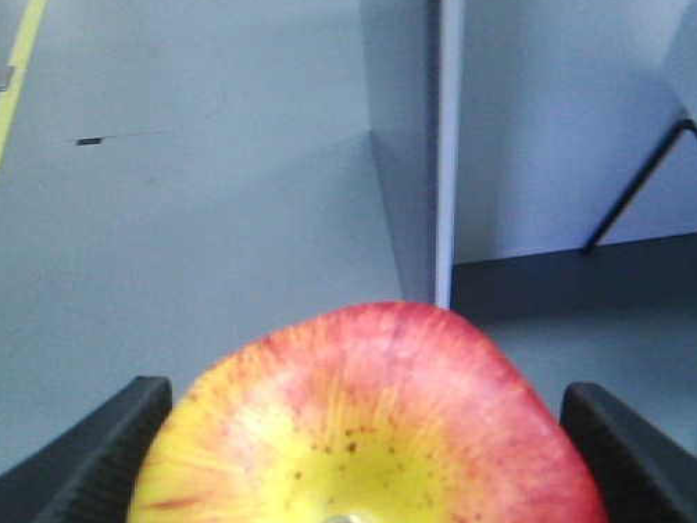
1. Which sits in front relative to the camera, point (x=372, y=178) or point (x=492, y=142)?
Point (x=492, y=142).
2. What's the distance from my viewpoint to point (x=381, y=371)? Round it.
About 11 cm.
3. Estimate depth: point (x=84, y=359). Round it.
About 142 cm.
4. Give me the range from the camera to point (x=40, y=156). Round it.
About 181 cm.
